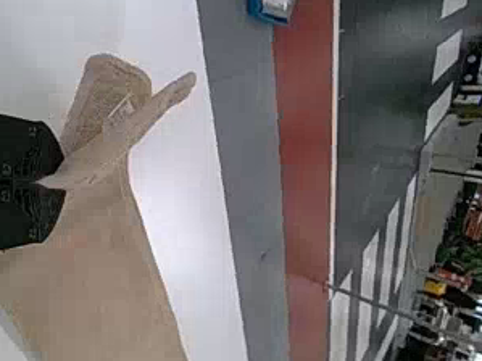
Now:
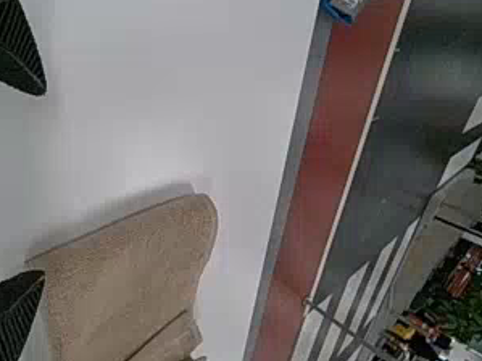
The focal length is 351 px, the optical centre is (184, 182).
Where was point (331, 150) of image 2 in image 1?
[307, 138]
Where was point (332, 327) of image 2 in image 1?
[362, 305]
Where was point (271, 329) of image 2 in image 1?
[301, 321]
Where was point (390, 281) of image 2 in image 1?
[407, 242]
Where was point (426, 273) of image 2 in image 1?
[441, 224]
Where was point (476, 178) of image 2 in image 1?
[459, 121]
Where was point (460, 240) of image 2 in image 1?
[465, 184]
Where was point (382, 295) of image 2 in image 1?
[403, 258]
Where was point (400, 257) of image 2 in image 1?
[409, 215]
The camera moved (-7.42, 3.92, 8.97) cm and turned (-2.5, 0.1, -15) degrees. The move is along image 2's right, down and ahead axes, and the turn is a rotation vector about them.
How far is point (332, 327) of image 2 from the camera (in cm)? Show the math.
In image 1: (362, 305)
Lens distortion: small
Without the rotation = (362, 305) rotated by (2.5, -0.1, 15) degrees = (323, 329)
Shift in x = 323 − 332 = -9 px, too small to triangulate
Depth by eye ≈ 439.1 cm
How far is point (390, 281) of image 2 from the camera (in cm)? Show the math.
In image 1: (407, 242)
Lens distortion: small
Without the rotation = (407, 242) rotated by (2.5, -0.1, 15) degrees = (383, 281)
Shift in x = 383 − 390 = -7 px, too small to triangulate
Depth by eye ≈ 574.1 cm
